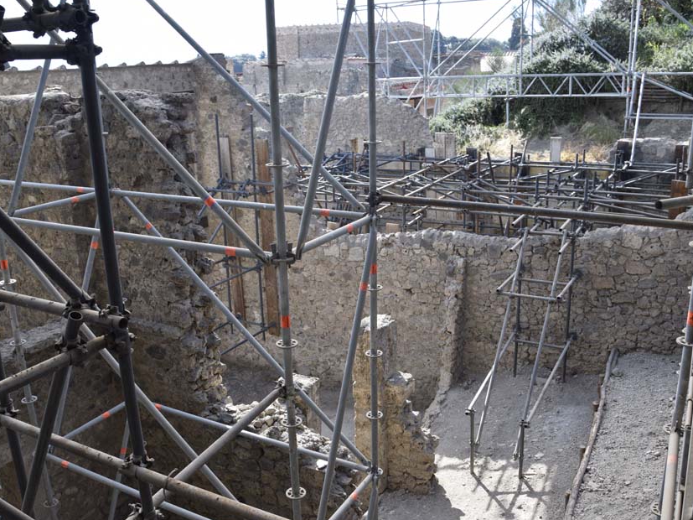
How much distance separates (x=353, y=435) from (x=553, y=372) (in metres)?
2.64

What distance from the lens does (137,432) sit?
271 centimetres

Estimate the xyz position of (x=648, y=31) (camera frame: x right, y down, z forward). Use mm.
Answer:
(9132, -6916, 21373)

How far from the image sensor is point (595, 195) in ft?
34.5

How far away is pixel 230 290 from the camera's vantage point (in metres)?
11.2

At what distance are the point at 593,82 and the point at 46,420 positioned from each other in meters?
19.9

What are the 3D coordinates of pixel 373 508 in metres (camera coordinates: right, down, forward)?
(0.19, 1.74, 4.86)

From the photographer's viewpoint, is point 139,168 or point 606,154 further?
point 606,154

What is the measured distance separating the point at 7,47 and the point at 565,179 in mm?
9901

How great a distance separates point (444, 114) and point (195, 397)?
17372 millimetres

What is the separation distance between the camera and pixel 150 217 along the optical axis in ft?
19.1

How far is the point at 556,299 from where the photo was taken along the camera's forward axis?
27.4 ft

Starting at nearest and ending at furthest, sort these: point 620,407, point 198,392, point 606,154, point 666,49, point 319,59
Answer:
point 198,392 → point 620,407 → point 606,154 → point 666,49 → point 319,59

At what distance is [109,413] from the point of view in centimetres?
553

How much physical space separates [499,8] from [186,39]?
1485 centimetres

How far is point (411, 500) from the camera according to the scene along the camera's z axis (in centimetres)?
780

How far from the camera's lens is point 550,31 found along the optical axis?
82.2 feet

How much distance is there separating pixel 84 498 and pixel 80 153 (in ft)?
9.86

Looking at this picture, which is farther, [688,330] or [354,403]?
[354,403]

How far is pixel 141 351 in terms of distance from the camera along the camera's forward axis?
6058 mm

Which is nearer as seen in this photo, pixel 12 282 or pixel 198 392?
pixel 12 282

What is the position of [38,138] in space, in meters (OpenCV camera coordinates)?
(-2.61, -1.02, 5.83)

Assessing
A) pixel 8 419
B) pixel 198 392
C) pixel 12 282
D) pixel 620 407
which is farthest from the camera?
pixel 620 407
